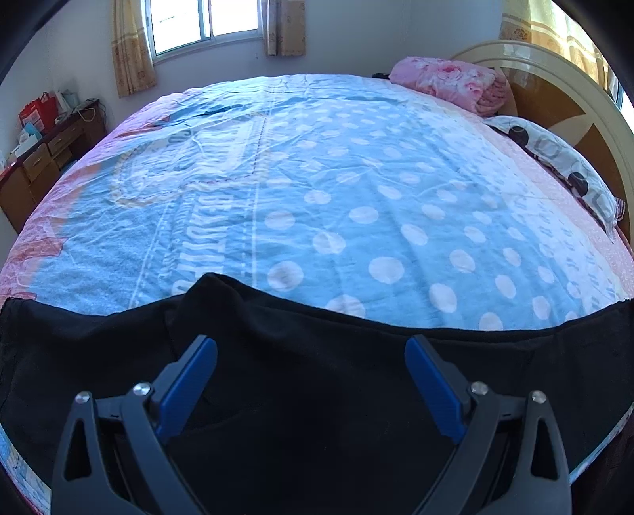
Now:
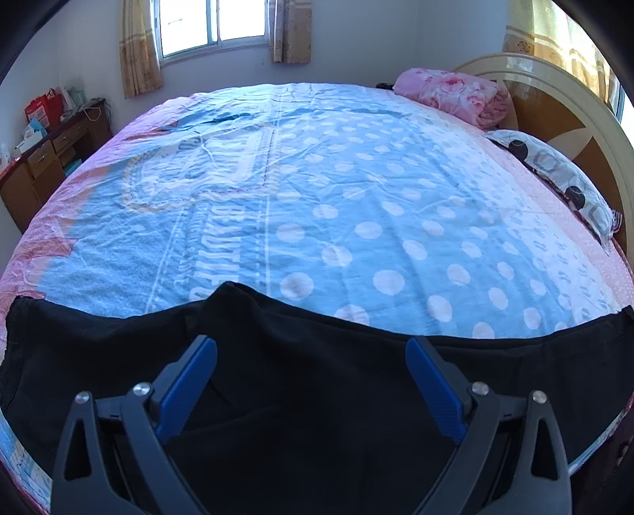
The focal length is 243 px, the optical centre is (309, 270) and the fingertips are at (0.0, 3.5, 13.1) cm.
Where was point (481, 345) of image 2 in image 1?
[488, 338]
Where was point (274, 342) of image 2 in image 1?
[257, 338]
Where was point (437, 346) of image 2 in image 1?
[440, 340]
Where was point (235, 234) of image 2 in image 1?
[221, 223]
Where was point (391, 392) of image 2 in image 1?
[390, 393]
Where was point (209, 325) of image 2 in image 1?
[190, 320]
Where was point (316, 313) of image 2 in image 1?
[306, 305]
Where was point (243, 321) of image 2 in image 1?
[224, 314]
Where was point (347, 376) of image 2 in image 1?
[340, 375]
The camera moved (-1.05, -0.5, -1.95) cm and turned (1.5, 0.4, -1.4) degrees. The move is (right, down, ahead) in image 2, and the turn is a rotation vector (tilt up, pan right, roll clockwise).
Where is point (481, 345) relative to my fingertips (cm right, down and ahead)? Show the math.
Match in image 1: (488, 338)
Lens distortion: too large to triangulate
Depth ≈ 17.5 cm
Right of the camera ≈ 15.8 cm
Down from the camera ≈ 6.9 cm
Offset = (right, down, depth) − fingertips = (15.8, 6.9, 17.5) − (0.0, 3.5, 13.1) = (15.8, 3.4, 4.4) cm
Between the fingers? no
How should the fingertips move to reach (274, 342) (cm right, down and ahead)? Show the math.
Match in image 1: (257, 338)
Lens distortion: small
Without the rotation = (257, 338) rotated by (-1.5, -0.4, 1.4) degrees = (253, 344)
Parallax in x = 253 − 274 = -21 px
Pixels from centre = 253 − 309 = -56 px
Depth = (focal length × move right − pixels from centre × move ahead) / parallax = (243 × (-1.05) − (-56) × (-1.95)) / (-21) = (-255.15 − 109.2) / (-21) = -364.35 / (-21) = 17.4 cm
Right of the camera ≈ -2.6 cm
Down from the camera ≈ 5.3 cm
Offset = (right, down, depth) − fingertips = (-2.6, 5.3, 17.4) − (0.0, 3.5, 13.1) = (-2.6, 1.8, 4.3) cm
Between the fingers? no
